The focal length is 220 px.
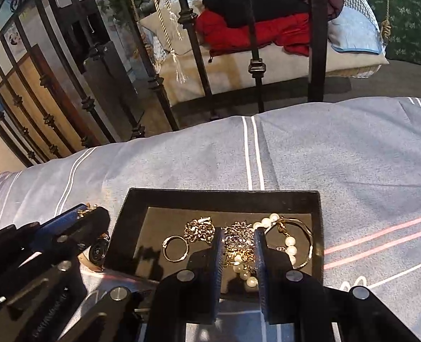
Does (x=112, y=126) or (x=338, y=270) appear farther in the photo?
(x=112, y=126)

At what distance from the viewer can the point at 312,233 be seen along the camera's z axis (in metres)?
0.181

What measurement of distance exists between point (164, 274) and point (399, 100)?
40.0 cm

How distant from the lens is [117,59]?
41.44 inches

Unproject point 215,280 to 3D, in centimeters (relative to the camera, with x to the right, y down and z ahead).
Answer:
(0.1, 4.2, 7.8)

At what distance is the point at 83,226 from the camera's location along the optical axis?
11.7 centimetres

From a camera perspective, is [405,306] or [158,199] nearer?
[405,306]

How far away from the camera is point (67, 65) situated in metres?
0.423

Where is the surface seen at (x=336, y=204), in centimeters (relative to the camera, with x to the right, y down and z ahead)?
(12.4, 3.3, 18.9)

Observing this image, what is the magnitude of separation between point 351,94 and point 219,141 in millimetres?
1147

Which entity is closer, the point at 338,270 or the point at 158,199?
the point at 338,270

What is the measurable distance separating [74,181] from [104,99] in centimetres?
82.8

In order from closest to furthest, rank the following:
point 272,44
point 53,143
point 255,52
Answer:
point 255,52 → point 53,143 → point 272,44

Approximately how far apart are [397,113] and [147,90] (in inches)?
63.13

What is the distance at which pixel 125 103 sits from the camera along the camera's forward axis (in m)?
0.521

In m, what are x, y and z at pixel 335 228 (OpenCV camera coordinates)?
(0.115, 0.054, 0.177)

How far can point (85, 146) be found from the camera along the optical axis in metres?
0.647

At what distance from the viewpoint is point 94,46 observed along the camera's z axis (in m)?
0.377

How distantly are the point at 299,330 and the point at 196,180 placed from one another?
0.223 m

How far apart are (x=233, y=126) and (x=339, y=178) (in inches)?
6.30

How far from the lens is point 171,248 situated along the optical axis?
0.727 feet

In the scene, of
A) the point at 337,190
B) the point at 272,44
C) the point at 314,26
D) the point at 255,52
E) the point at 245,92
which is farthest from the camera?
the point at 245,92

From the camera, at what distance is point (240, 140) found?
28.1cm
